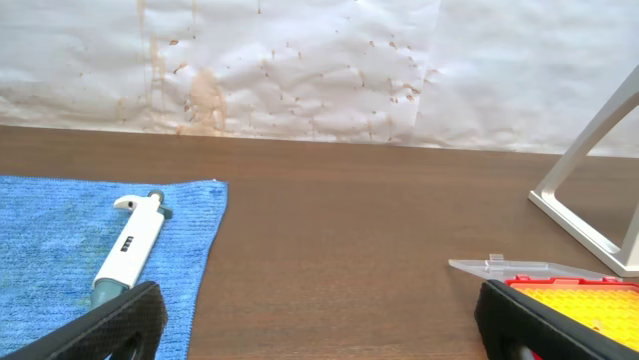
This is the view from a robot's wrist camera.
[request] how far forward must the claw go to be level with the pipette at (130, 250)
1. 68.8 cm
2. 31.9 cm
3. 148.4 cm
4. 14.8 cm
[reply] 4.
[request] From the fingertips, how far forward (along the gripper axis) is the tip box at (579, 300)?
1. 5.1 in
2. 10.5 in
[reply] 1.
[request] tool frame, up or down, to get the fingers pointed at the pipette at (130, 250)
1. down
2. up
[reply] 1.
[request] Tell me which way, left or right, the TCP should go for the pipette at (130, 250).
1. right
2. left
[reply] 2.
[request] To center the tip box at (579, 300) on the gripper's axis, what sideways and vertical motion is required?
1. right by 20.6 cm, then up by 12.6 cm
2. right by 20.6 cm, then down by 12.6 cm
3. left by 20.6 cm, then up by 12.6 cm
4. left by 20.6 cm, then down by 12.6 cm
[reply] 2.
